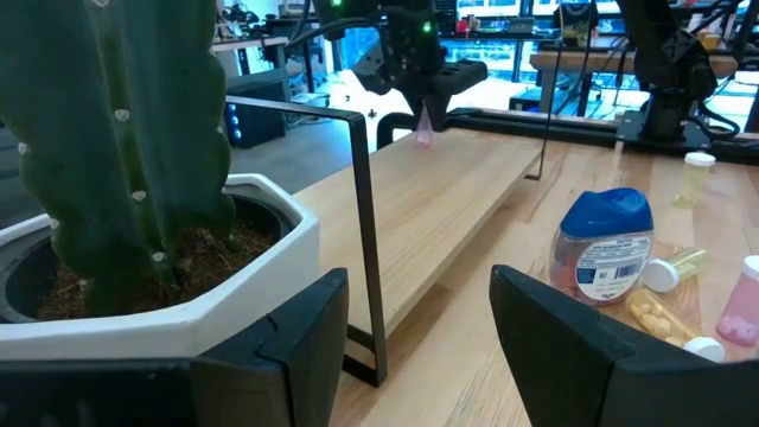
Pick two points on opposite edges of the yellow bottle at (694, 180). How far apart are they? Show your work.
Actual size ≈ 6.6 cm
Edge pixels: (687, 208), (701, 154)
Apparent size = √((701 - 687)² + (208 - 154)²) = 56 px
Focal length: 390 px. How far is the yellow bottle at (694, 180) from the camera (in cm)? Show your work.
Distance = focal length · actual size / apparent size = 390 · 6.6 / 56 = 46.0 cm
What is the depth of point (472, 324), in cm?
30.5
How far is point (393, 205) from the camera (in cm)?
39.2
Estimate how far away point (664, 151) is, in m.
0.601
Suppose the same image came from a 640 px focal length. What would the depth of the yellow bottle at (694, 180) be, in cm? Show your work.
Distance = focal length · actual size / apparent size = 640 · 6.6 / 56 = 75.4 cm
